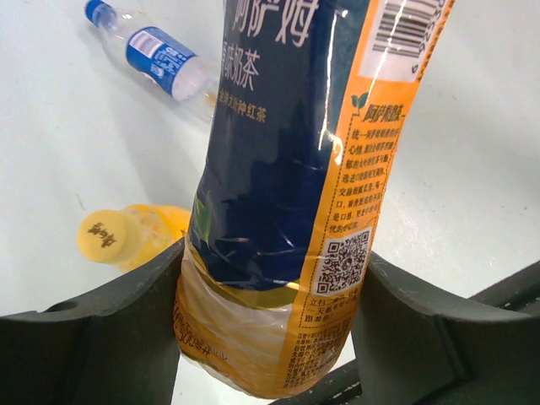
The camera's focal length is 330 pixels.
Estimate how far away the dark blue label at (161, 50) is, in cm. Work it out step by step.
Real span ≈ 5.4 cm
Endpoints: (145, 74), (171, 37)
Span in pixels = √((171 − 145)² + (74 − 37)²) = 45 px
Distance = focal length × real span / span in pixels = 330 × 5.4 / 45 = 39.6 cm
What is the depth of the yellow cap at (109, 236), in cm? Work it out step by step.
Real span ≈ 2.8 cm
Endpoints: (108, 262), (112, 210)
Span in pixels = √((112 − 108)² + (262 − 210)²) = 52 px
Distance = focal length × real span / span in pixels = 330 × 2.8 / 52 = 17.8 cm
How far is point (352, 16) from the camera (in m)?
0.065
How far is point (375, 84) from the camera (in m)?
0.072
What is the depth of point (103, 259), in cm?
17.6
